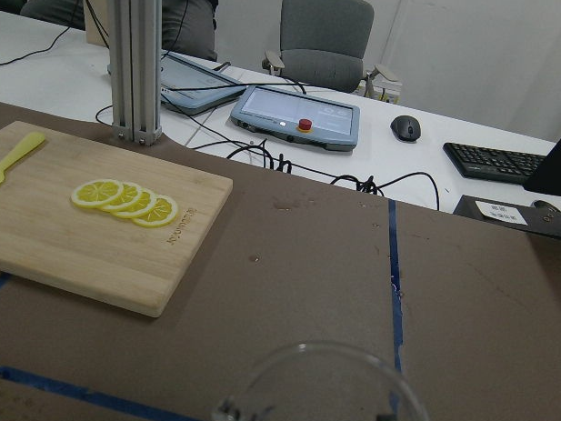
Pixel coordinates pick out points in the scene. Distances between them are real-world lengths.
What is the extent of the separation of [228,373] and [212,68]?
1.026 metres

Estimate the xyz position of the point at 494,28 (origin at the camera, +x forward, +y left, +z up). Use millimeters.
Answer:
(2202, -1122, 956)

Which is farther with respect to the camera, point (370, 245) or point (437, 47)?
point (437, 47)

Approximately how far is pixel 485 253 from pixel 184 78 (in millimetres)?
806

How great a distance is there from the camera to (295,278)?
0.481 m

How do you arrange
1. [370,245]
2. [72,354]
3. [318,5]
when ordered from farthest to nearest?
1. [318,5]
2. [370,245]
3. [72,354]

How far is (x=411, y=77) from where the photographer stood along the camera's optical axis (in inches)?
95.19

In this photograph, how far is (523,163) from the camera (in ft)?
3.428

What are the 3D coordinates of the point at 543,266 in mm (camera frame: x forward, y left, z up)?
(582, -363, -78)

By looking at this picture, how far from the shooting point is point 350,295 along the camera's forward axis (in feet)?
1.562

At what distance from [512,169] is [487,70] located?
63.05 inches

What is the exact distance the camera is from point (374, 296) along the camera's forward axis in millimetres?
480

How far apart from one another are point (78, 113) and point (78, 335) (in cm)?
65.3

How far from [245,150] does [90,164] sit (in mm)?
388

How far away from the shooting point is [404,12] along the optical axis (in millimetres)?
2219

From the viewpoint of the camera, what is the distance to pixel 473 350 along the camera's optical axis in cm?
44.6

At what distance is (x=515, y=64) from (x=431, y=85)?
0.437 m

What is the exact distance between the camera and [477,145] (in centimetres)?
112.3

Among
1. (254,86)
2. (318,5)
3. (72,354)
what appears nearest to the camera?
(72,354)

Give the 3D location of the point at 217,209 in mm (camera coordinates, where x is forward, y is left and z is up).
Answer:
(529, 79, 1)

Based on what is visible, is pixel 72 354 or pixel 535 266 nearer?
pixel 72 354

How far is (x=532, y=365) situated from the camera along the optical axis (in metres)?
0.443

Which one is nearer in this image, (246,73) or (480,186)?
(480,186)
